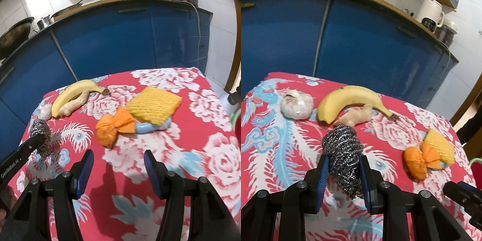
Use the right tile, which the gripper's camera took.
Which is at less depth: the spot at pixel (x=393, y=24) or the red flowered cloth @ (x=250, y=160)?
red flowered cloth @ (x=250, y=160)
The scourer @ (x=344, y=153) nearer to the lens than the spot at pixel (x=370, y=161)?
yep
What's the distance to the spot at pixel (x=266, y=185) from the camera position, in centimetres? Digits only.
11.2
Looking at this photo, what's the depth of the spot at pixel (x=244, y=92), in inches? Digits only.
11.8
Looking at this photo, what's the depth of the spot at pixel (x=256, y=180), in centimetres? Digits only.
10.9
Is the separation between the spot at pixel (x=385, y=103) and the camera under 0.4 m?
yep
